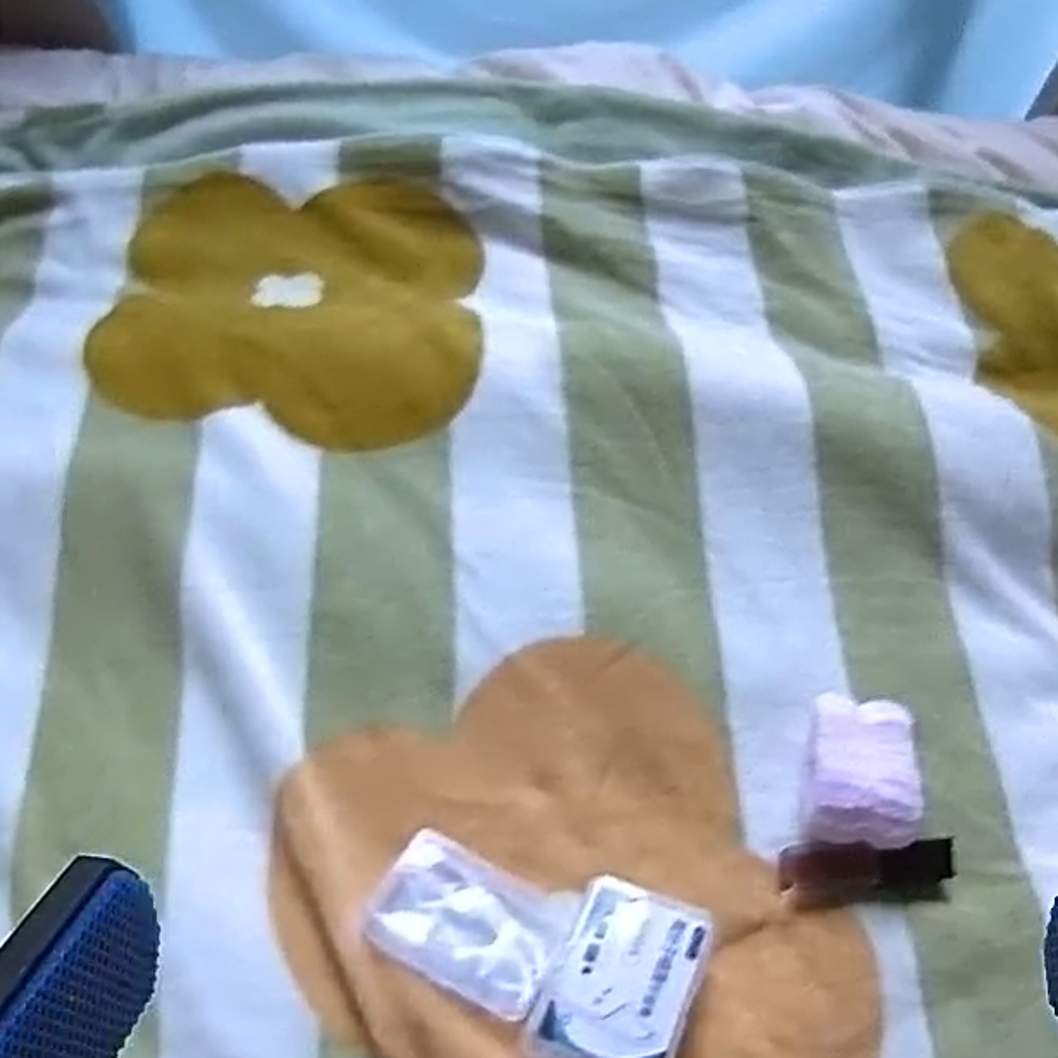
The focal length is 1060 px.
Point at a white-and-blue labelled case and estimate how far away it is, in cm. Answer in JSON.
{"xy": [619, 986], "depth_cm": 43.2}
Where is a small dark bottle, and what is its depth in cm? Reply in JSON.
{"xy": [865, 871], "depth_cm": 48.1}
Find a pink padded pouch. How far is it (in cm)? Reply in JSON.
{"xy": [860, 771], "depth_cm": 49.0}
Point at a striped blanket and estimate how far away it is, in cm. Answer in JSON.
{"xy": [435, 552], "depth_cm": 54.8}
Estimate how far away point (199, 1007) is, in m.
0.397
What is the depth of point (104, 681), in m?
0.470
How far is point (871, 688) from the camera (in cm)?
54.6
